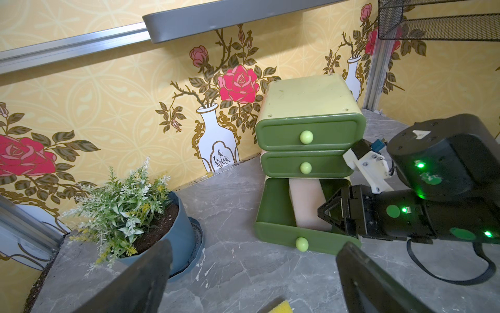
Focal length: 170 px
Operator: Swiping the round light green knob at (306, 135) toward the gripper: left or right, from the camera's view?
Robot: left
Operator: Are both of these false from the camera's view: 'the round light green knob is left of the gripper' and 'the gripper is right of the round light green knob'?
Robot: yes
